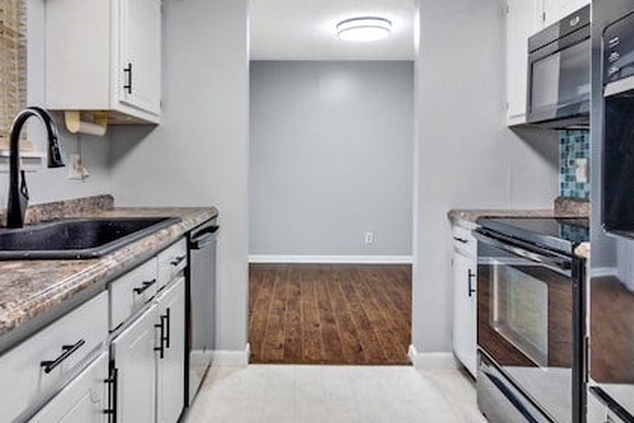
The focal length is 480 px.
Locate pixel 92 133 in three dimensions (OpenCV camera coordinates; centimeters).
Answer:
(-112, -39, 229)

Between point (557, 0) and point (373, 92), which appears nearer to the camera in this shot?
point (557, 0)

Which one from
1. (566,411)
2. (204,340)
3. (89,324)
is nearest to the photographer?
(89,324)

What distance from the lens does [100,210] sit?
8.25 ft

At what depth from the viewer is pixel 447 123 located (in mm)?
2767

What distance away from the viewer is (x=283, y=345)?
3.12m

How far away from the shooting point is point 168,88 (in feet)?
8.88

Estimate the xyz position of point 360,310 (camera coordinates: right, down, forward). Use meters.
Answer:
(0.34, 0.78, 3.93)

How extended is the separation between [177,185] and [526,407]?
6.63 ft

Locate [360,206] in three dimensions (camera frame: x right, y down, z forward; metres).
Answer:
(0.50, -0.08, 5.69)

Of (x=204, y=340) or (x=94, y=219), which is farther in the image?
(x=204, y=340)

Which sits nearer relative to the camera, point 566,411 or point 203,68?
point 566,411

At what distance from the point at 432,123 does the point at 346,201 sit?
2.96 metres

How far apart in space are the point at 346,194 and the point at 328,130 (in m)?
0.78

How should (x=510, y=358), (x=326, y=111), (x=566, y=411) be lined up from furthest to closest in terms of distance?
(x=326, y=111), (x=510, y=358), (x=566, y=411)

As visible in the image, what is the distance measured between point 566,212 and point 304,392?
67.6 inches

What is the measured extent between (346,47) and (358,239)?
221cm

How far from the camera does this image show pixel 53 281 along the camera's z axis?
94cm

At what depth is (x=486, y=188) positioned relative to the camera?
281cm

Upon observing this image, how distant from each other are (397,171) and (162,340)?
14.2 feet

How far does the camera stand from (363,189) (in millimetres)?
5668

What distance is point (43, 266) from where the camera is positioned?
107cm

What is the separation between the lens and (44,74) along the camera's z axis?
199 centimetres
